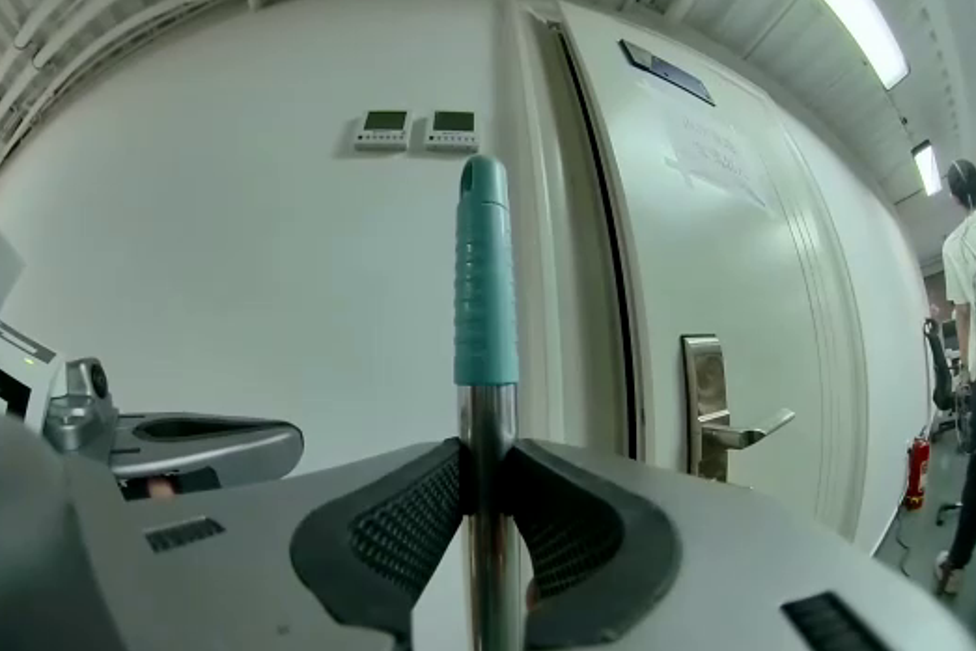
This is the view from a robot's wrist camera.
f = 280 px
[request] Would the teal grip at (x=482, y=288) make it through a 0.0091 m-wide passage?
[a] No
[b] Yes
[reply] [a]
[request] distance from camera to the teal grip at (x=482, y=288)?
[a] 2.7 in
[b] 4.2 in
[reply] [b]
